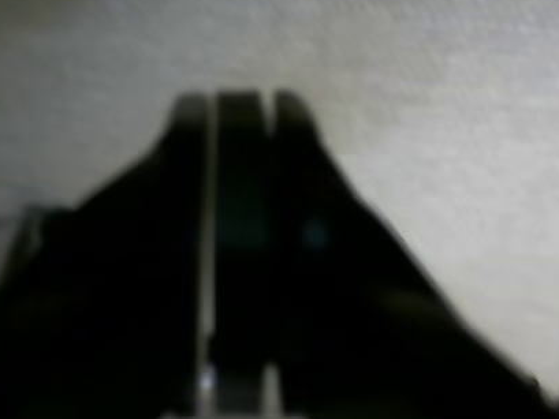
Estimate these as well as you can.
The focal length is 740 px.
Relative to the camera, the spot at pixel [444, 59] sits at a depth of 80.7 cm.
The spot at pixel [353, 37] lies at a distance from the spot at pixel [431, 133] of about 15.3 cm.
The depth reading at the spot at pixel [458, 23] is 77.2 cm.
